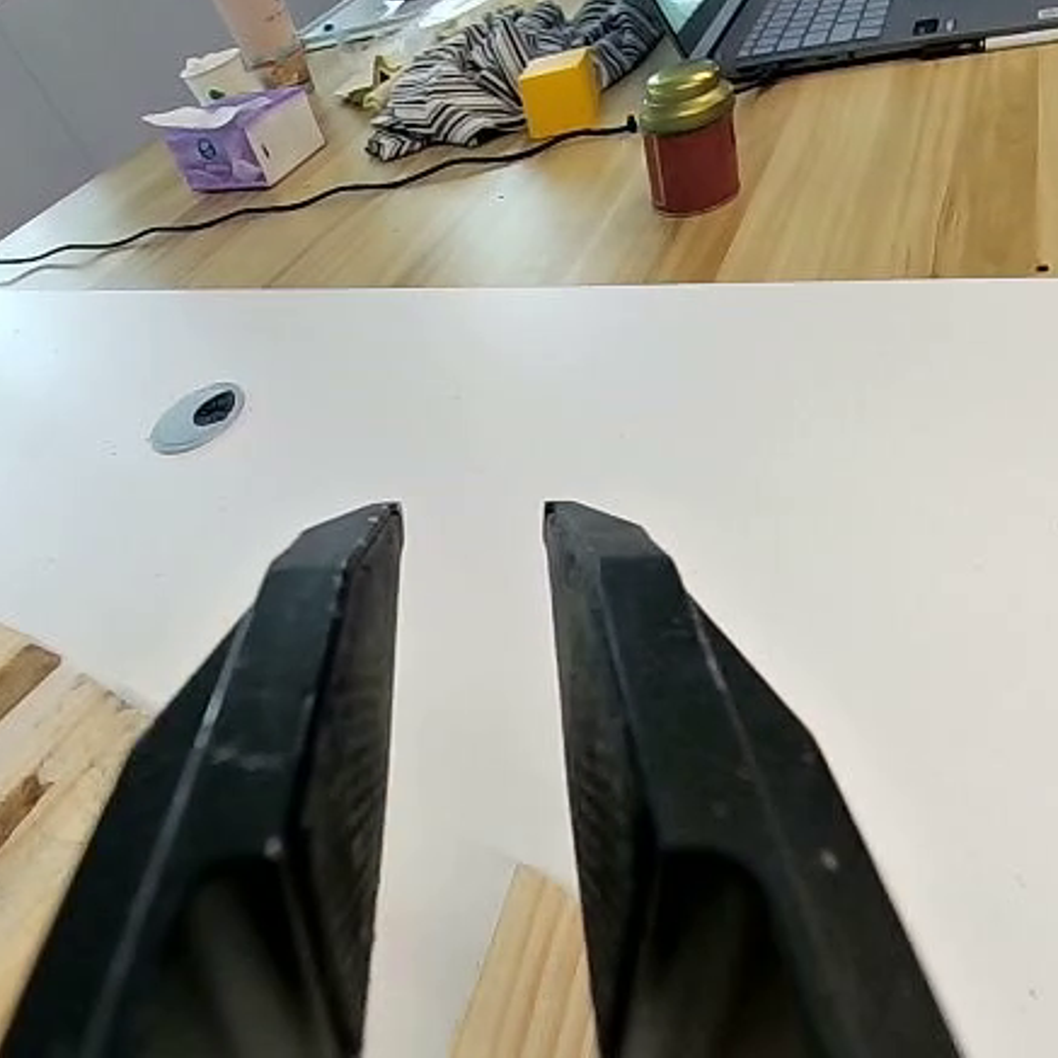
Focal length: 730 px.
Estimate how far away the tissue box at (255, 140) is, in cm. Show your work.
Actual size ~ 15.6 cm
Opposite edges: (174, 158), (318, 127)
Size in the image = sqrt((318 - 174)**2 + (158 - 127)**2) = 147 px
Distance = focal length * actual size / size in the image = 730 * 15.6 / 147 = 77.5 cm
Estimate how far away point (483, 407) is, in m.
0.359
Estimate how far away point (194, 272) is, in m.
0.649
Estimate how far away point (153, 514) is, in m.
0.385
